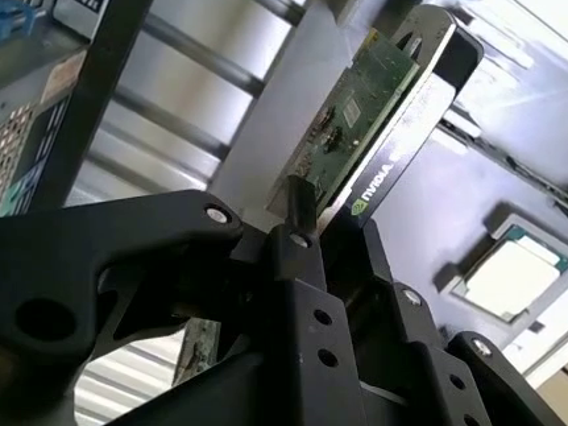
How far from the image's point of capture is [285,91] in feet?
0.855

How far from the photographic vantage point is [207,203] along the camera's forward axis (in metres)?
0.110

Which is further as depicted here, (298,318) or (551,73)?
(551,73)

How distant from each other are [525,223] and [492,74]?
0.088 metres

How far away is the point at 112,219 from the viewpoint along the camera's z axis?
0.297 feet

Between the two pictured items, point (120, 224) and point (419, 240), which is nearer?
point (120, 224)

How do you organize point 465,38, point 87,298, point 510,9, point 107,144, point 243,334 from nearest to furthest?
1. point 87,298
2. point 243,334
3. point 465,38
4. point 510,9
5. point 107,144

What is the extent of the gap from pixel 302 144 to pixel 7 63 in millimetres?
101

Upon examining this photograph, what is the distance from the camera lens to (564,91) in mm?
251

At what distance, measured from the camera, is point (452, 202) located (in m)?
0.282

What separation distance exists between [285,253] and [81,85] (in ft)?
0.594

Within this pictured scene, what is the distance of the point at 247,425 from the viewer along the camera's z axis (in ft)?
0.230

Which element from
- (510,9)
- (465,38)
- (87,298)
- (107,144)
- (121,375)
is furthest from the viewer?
(121,375)

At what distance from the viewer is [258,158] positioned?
27.8 centimetres

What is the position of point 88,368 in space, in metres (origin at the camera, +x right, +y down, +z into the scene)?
(-0.136, 0.109, 0.363)

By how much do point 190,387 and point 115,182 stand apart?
0.237 metres

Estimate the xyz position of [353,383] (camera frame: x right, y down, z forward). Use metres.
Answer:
(0.010, 0.025, 0.076)

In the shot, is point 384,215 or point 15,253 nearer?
point 15,253

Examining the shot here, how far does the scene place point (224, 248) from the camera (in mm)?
105

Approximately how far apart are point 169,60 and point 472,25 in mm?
141

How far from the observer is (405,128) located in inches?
5.02

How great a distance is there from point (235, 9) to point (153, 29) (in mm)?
40

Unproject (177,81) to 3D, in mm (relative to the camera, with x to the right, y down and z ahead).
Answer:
(-53, -65, 264)
